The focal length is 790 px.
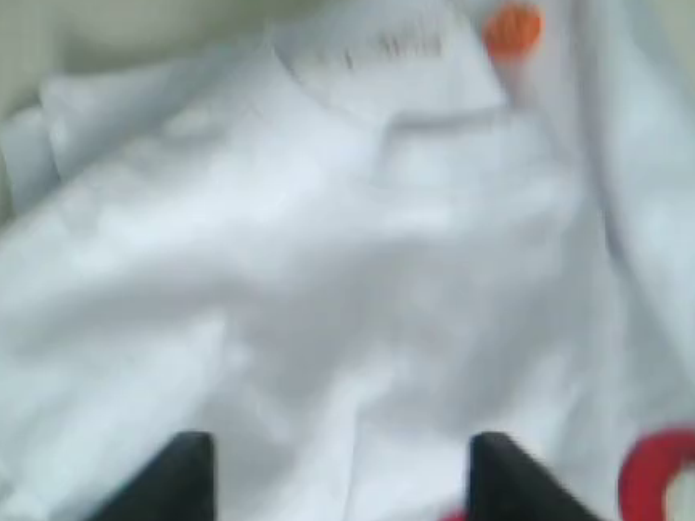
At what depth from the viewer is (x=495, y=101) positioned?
0.885ft

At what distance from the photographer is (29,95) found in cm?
30.0

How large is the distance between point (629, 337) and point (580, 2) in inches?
4.80

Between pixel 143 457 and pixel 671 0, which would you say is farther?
pixel 671 0

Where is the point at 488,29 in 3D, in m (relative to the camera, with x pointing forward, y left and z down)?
(0.283, -0.050, -0.082)

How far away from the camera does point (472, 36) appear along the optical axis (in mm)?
277

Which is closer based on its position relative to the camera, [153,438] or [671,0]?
[153,438]

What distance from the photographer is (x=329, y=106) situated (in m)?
0.267

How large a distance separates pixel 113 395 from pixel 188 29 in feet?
0.469

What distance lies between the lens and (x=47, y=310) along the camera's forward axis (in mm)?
248

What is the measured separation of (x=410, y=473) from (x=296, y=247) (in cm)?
8.0

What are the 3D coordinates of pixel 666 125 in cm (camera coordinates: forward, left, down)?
(27.2, -10.8, -4.6)

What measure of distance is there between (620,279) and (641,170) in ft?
0.129

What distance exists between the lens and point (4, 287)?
249 millimetres

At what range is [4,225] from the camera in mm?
283

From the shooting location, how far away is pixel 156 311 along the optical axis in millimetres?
251

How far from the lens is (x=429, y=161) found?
263 millimetres

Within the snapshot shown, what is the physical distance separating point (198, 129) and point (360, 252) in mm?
70

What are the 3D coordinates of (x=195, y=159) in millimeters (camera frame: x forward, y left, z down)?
(264, 51, -34)
